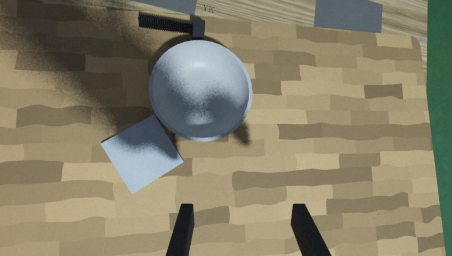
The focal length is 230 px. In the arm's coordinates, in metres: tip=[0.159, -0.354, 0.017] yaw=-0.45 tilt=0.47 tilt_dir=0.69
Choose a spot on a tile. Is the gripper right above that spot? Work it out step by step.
Tile: pixel (142, 153)
Going straight down, the gripper lands at: (222, 194)
Gap right in the image ≈ -0.071 m
Gap up in the image ≈ 0.038 m
Image right, in the arm's axes = (cos(yaw), sin(yaw)) = (cos(-0.45), sin(-0.45)) = (0.900, -0.435)
Image up, in the arm's axes = (-sin(yaw), cos(yaw)) = (0.435, 0.900)
Move = gap right · image right + gap up · image up = -0.071 · (0.900, -0.435) + 0.038 · (0.435, 0.900) = (-0.047, 0.065) m
New position = tip + move = (0.159, -0.354) + (-0.047, 0.065) = (0.112, -0.289) m
Length of the move = √((-0.047)² + 0.065²) = 0.080 m
Lined up (within 0.02 m)? 0.080 ≥ 0.02, so no
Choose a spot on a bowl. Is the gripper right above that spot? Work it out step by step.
Bowl: pixel (200, 91)
Going straight down, the gripper lands at: (222, 194)
Gap right in the image ≈ -0.020 m
Gap up in the image ≈ 0.097 m
Image right, in the arm's axes = (cos(yaw), sin(yaw)) = (cos(-0.45), sin(-0.45)) = (0.900, -0.435)
Image up, in the arm's axes = (-sin(yaw), cos(yaw)) = (0.435, 0.900)
Move = gap right · image right + gap up · image up = -0.020 · (0.900, -0.435) + 0.097 · (0.435, 0.900) = (0.024, 0.096) m
New position = tip + move = (0.159, -0.354) + (0.024, 0.096) = (0.183, -0.258) m
Length of the move = √(0.024² + 0.096²) = 0.099 m
Lined up (within 0.02 m)? 0.099 ≥ 0.02, so no
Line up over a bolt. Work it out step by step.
Bolt: pixel (174, 25)
Going straight down, the gripper lands at: (222, 194)
Gap right in the image ≈ -0.046 m
Gap up in the image ≈ 0.153 m
Image right, in the arm's axes = (cos(yaw), sin(yaw)) = (cos(-0.45), sin(-0.45)) = (0.900, -0.435)
Image up, in the arm's axes = (-sin(yaw), cos(yaw)) = (0.435, 0.900)
Move = gap right · image right + gap up · image up = -0.046 · (0.900, -0.435) + 0.153 · (0.435, 0.900) = (0.025, 0.158) m
New position = tip + move = (0.159, -0.354) + (0.025, 0.158) = (0.184, -0.196) m
Length of the move = √(0.025² + 0.158²) = 0.160 m
Lined up already (within 0.02 m)? 0.160 ≥ 0.02, so no
